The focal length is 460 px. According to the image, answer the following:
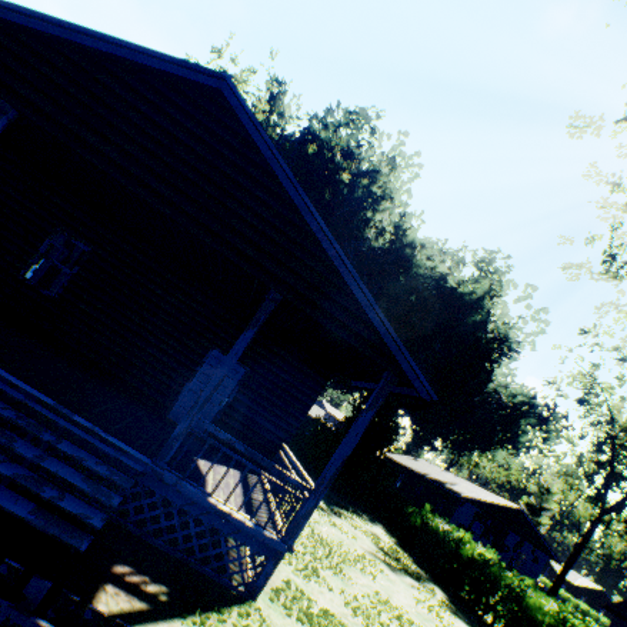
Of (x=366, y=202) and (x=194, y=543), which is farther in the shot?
(x=366, y=202)

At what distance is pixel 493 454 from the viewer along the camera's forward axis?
4238cm

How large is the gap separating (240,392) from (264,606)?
588cm

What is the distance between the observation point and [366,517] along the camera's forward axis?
2595cm

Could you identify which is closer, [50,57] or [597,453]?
[50,57]

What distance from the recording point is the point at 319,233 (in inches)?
296

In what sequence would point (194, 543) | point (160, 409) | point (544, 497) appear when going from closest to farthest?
1. point (194, 543)
2. point (160, 409)
3. point (544, 497)

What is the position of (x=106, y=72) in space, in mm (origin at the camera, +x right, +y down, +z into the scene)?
(-3289, -3810, 7700)

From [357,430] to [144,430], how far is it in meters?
4.45

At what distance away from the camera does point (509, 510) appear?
39166 mm

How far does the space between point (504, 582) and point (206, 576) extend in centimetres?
1764

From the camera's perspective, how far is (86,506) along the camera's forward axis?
20.0 ft

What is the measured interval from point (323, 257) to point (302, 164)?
35.4 metres

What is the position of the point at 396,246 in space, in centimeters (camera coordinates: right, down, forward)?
(744, -585, 4127)

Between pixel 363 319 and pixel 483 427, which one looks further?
pixel 483 427

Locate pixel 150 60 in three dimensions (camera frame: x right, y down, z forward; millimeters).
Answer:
(-2455, -3793, 7318)

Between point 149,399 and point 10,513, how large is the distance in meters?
6.64

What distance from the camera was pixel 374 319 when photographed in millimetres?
7520

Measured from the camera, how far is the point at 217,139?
25.9ft

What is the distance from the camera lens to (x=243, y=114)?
7.49 meters

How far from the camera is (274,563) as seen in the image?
7.29 metres

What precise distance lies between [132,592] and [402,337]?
40996 millimetres

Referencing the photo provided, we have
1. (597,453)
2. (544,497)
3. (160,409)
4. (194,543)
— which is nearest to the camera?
(194,543)
